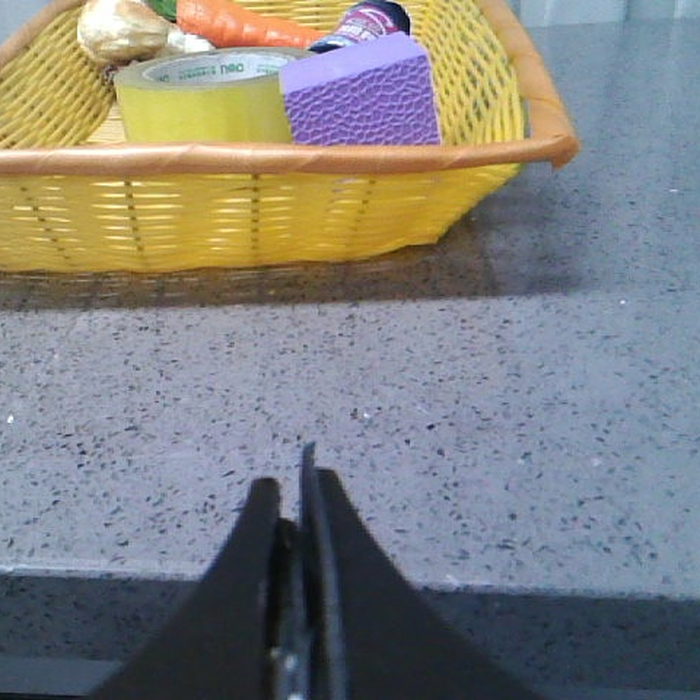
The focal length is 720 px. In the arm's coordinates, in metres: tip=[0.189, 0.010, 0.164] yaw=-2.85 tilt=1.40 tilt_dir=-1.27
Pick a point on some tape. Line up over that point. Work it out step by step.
Tape: pixel (203, 98)
Spot straight below the gripper: below the image
Gap right in the image ≈ -0.039 m
Gap up in the image ≈ 0.262 m
Image right, in the arm's axes = (cos(yaw), sin(yaw)) = (cos(-2.85), sin(-2.85)) = (-0.958, -0.287)
Image up, in the arm's axes = (-sin(yaw), cos(yaw)) = (0.287, -0.958)
Move = gap right × image right + gap up × image up = -0.039 × (-0.958, -0.287) + 0.262 × (0.287, -0.958) = (0.113, -0.240) m
Target = tip + move = (0.189, 0.010) + (0.113, -0.240) = (0.302, -0.230) m
Distance to move = √(0.113² + (-0.240)²) = 0.265 m
Lined up before the move (within 0.02 m)? 0.265 ≥ 0.02, so no
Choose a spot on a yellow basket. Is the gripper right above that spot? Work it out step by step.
Yellow basket: pixel (187, 212)
Spot straight below the gripper: below the image
Gap right in the image ≈ -0.042 m
Gap up in the image ≈ 0.177 m
Image right, in the arm's axes = (cos(yaw), sin(yaw)) = (cos(-2.85), sin(-2.85)) = (-0.958, -0.287)
Image up, in the arm's axes = (-sin(yaw), cos(yaw)) = (0.287, -0.958)
Move = gap right × image right + gap up × image up = -0.042 × (-0.958, -0.287) + 0.177 × (0.287, -0.958) = (0.091, -0.158) m
Target = tip + move = (0.189, 0.010) + (0.091, -0.158) = (0.280, -0.148) m
Distance to move = √(0.091² + (-0.158)²) = 0.182 m
Lined up (within 0.02 m)? 0.182 ≥ 0.02, so no
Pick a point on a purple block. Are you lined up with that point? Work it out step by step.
Purple block: pixel (363, 98)
Spot straight below the gripper: below the image
Gap right in the image ≈ 0.031 m
Gap up in the image ≈ 0.211 m
Image right, in the arm's axes = (cos(yaw), sin(yaw)) = (cos(-2.85), sin(-2.85)) = (-0.958, -0.287)
Image up, in the arm's axes = (-sin(yaw), cos(yaw)) = (0.287, -0.958)
Move = gap right × image right + gap up × image up = 0.031 × (-0.958, -0.287) + 0.211 × (0.287, -0.958) = (0.031, -0.211) m
Target = tip + move = (0.189, 0.010) + (0.031, -0.211) = (0.220, -0.201) m
Distance to move = √(0.031² + (-0.211)²) = 0.213 m
Lined up (within 0.02 m)? 0.213 ≥ 0.02, so no
